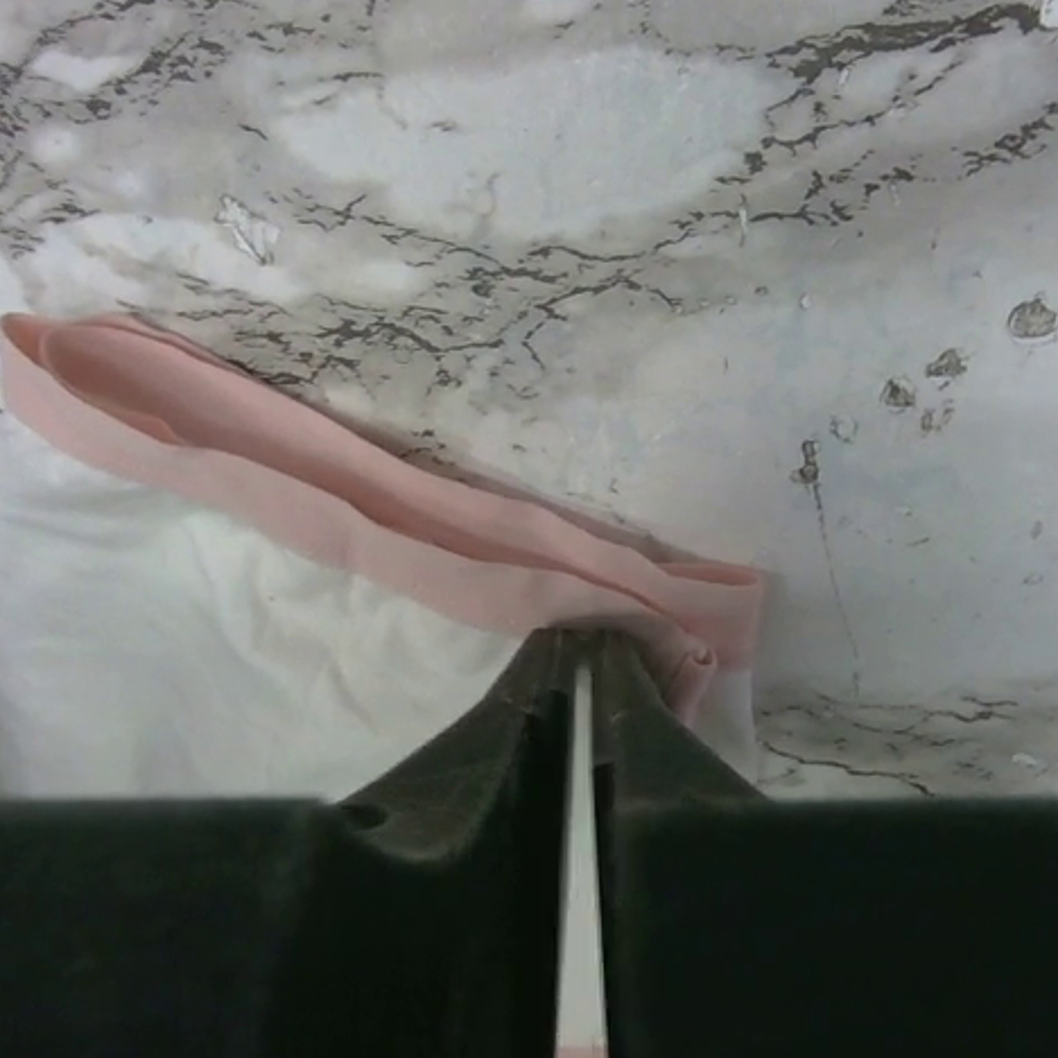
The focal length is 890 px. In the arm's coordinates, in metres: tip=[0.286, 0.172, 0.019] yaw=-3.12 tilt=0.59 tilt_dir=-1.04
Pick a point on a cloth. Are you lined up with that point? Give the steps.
Cloth: at (247, 602)
Going straight down, the gripper lands at: (598, 634)
Gap right in the image ≈ -0.072 m
Gap up in the image ≈ -0.002 m
Image right, in the arm's axes = (cos(yaw), sin(yaw)) = (cos(-3.12), sin(-3.12)) = (-1.000, -0.022)
Image up, in the arm's axes = (-sin(yaw), cos(yaw)) = (0.022, -1.000)
Move = gap right × image right + gap up × image up = -0.072 × (-1.000, -0.022) + (-0.002) × (0.022, -1.000) = (0.072, 0.004) m
Goal = tip + move = (0.286, 0.172) + (0.072, 0.004) = (0.358, 0.176) m
Distance to move = √(0.072² + 0.004²) = 0.072 m
Lined up (within 0.02 m)? 0.072 ≥ 0.02, so no
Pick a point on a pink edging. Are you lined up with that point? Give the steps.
Pink edging: at (132, 399)
Going straight down, the gripper lands at: (598, 634)
Gap right in the image ≈ -0.086 m
Gap up in the image ≈ 0.039 m
Image right, in the arm's axes = (cos(yaw), sin(yaw)) = (cos(-3.12), sin(-3.12)) = (-1.000, -0.022)
Image up, in the arm's axes = (-sin(yaw), cos(yaw)) = (0.022, -1.000)
Move = gap right × image right + gap up × image up = -0.086 × (-1.000, -0.022) + 0.039 × (0.022, -1.000) = (0.087, -0.037) m
Goal = tip + move = (0.286, 0.172) + (0.087, -0.037) = (0.373, 0.135) m
Distance to move = √(0.087² + (-0.037)²) = 0.095 m
Lined up (within 0.02 m)? 0.095 ≥ 0.02, so no
